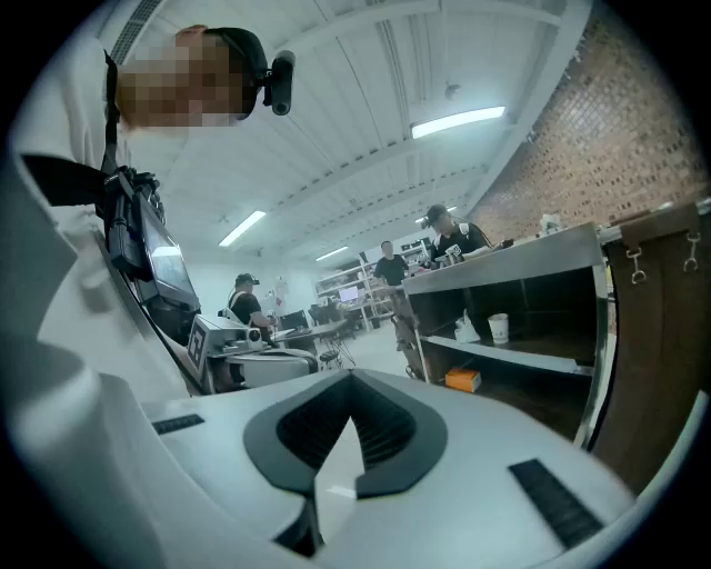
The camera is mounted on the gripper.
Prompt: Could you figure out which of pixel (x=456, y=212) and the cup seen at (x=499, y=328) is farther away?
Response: pixel (x=456, y=212)

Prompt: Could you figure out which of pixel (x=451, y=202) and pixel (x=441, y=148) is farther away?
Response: pixel (x=451, y=202)

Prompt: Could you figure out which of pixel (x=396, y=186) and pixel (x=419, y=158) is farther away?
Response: pixel (x=396, y=186)

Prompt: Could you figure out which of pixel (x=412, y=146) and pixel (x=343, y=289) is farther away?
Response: pixel (x=343, y=289)

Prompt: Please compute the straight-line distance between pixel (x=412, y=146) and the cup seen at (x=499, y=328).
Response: 7.6 ft

